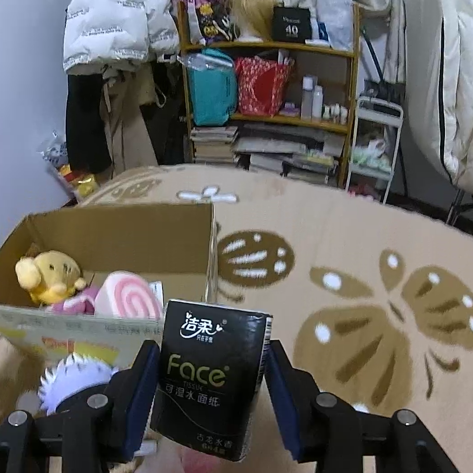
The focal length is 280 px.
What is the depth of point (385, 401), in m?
0.228
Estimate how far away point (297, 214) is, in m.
0.455
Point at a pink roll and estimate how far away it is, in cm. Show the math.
Position in the image: (126, 295)
Endpoints: (99, 291), (156, 298)
Size in the image = √((156 - 99)² + (298 - 291)²) = 57 px
True size ≈ 5.7 cm
Distance from the camera = focal length × true size / size in the image = 280 × 5.7 / 57 = 28.0 cm
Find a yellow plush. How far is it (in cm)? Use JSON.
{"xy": [50, 276], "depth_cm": 27.8}
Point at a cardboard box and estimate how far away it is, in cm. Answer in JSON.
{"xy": [166, 244], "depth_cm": 32.4}
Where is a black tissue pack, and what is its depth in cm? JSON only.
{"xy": [213, 350], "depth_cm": 10.7}
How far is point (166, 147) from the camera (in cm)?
120.5
